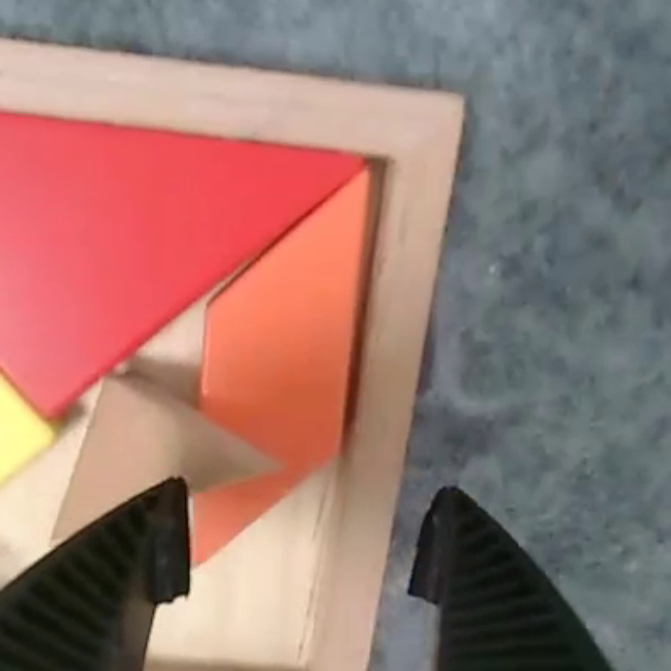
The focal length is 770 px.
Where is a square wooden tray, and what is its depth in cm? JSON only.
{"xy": [395, 317], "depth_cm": 14.0}
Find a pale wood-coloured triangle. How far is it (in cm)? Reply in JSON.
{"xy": [139, 454], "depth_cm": 14.4}
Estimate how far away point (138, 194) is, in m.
0.132
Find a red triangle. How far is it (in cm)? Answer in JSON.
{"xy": [65, 214], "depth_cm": 13.3}
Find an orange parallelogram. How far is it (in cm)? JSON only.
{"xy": [285, 360], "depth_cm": 14.1}
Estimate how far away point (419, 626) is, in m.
0.164
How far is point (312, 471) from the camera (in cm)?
14.7
